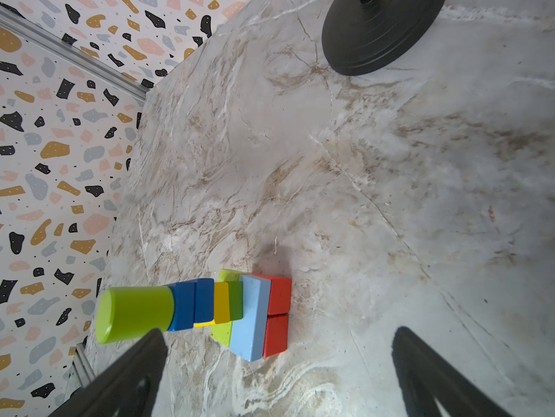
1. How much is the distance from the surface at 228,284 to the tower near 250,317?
3.2 cm
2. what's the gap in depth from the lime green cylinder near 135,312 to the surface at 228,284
5.5 cm
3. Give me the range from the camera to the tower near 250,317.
19.6 cm
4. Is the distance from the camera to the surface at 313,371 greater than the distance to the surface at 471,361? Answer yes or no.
yes
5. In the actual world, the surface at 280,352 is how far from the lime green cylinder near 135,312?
12.8 cm
